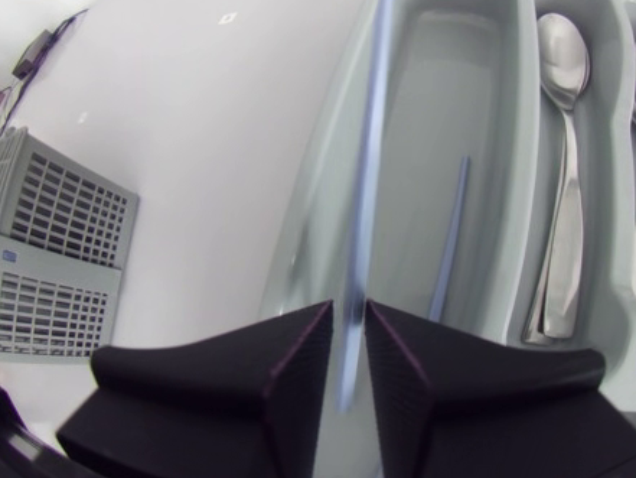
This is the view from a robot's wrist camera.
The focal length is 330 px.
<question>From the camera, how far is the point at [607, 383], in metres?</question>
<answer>about 0.078 metres</answer>
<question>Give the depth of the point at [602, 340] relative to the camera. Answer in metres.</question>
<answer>about 0.092 metres</answer>
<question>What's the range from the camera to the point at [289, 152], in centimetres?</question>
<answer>about 20.0 centimetres</answer>
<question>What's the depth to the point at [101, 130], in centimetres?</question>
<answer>about 29.6 centimetres</answer>
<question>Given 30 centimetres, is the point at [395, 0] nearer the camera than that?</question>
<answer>yes</answer>
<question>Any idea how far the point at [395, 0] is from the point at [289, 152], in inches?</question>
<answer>about 4.7 inches</answer>
